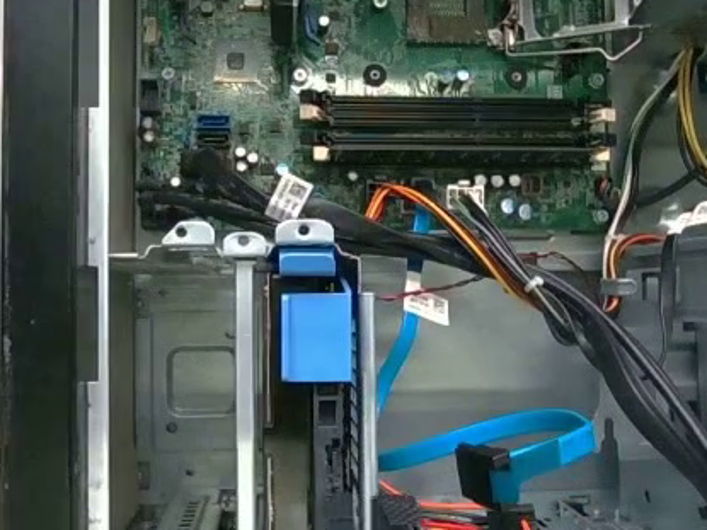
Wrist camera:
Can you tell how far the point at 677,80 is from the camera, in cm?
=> 35.5 cm
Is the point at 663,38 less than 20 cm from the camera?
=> No
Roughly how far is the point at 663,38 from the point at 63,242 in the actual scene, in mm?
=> 304 mm
